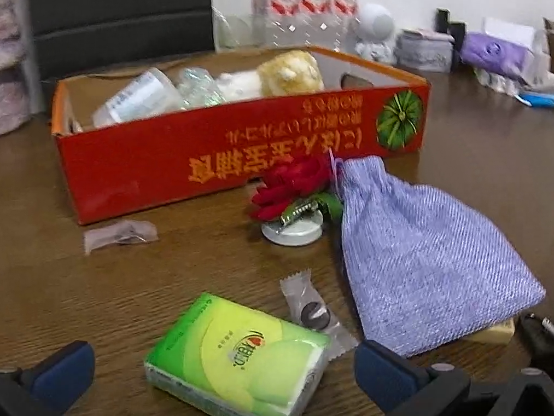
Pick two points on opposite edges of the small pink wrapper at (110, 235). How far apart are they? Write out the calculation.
True span ≈ 5.2 cm
Edge pixels: (83, 241), (155, 227)
Apparent span = √((155 - 83)² + (241 - 227)²) = 73 px
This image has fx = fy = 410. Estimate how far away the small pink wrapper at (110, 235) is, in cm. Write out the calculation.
Depth = focal length · true span / apparent span = 410 · 5.2 / 73 = 29.2 cm
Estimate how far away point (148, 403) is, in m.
0.171
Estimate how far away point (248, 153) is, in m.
0.305
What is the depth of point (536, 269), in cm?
22.0
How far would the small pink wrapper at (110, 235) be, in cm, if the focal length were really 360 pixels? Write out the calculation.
Depth = focal length · true span / apparent span = 360 · 5.2 / 73 = 25.6 cm
